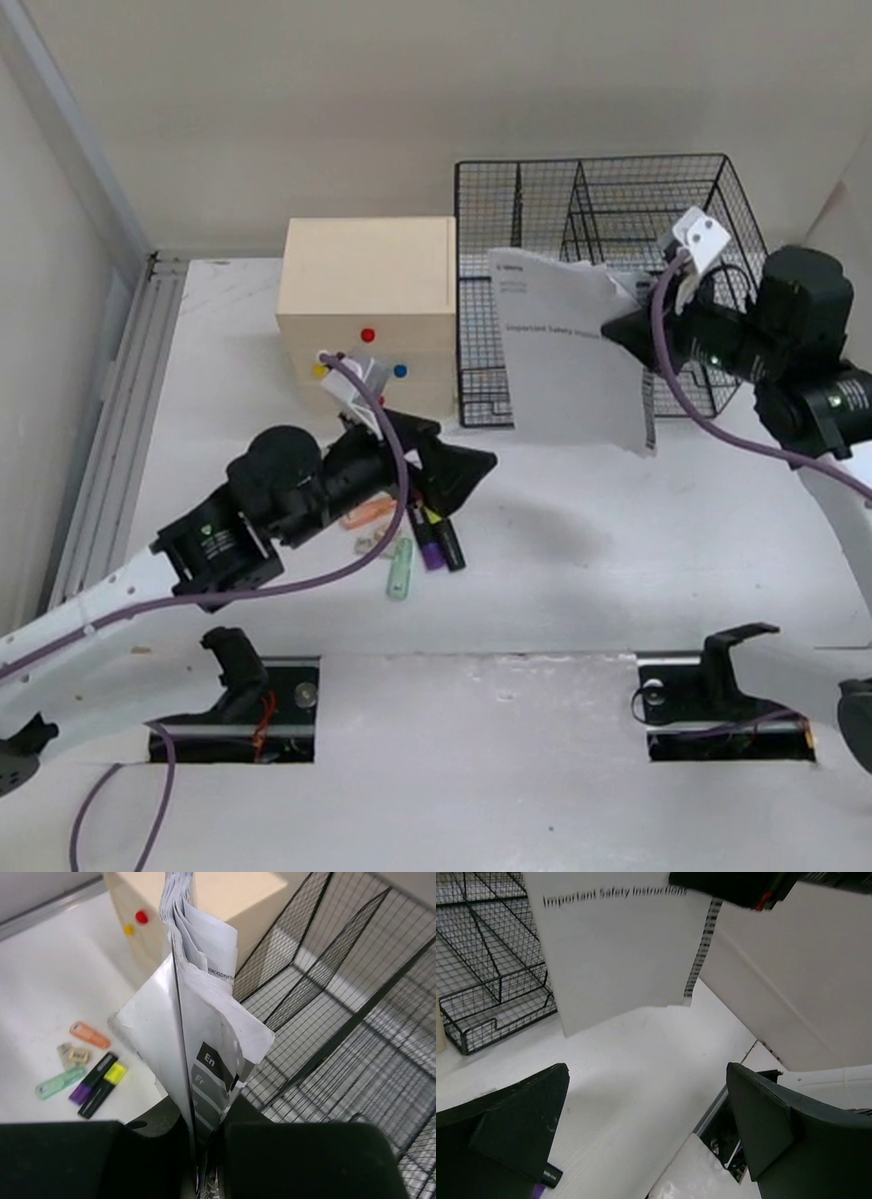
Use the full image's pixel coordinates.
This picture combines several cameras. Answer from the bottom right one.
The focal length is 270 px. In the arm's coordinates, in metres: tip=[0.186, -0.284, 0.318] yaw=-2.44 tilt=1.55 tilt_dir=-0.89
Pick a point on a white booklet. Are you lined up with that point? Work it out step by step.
White booklet: pixel (620, 947)
Spot straight below the gripper: (548, 1171)
Offset right in the picture ~ -0.013 m (as if seen from straight overhead; perspective puts the point's pixel right of the landing spot)
Offset up in the picture ~ 0.160 m
Picture right, in the arm's axes = (cos(yaw), sin(yaw)) = (cos(-2.44), sin(-2.44)) = (-0.764, -0.645)
Picture up, in the arm's axes = (-sin(yaw), cos(yaw)) = (0.645, -0.764)
Move = offset right * picture right + offset up * picture up = -0.013 * (-0.764, -0.645) + 0.160 * (0.645, -0.764) = (0.113, -0.114) m
Goal = tip + move = (0.186, -0.284) + (0.113, -0.114) = (0.299, -0.398) m
Distance to move = sqrt(0.113**2 + (-0.114)**2) = 0.161 m
Lined up (within 0.02 m)? 0.161 >= 0.02, so no
